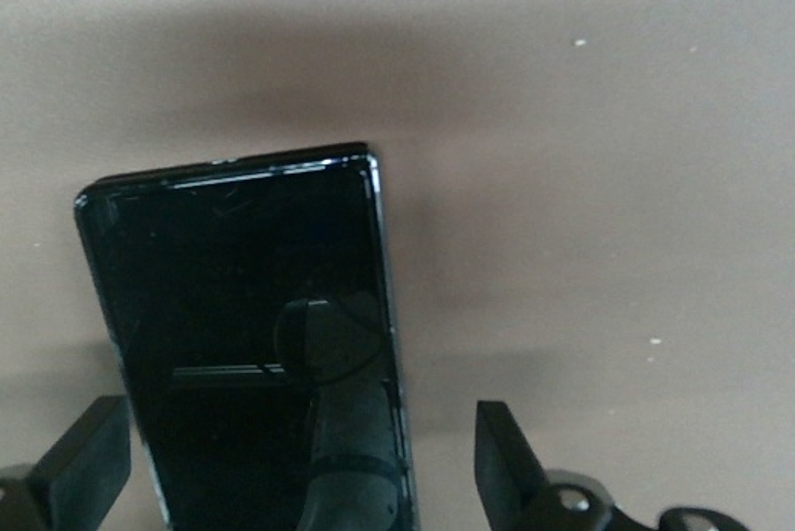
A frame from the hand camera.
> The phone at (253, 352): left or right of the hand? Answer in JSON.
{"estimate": "left"}
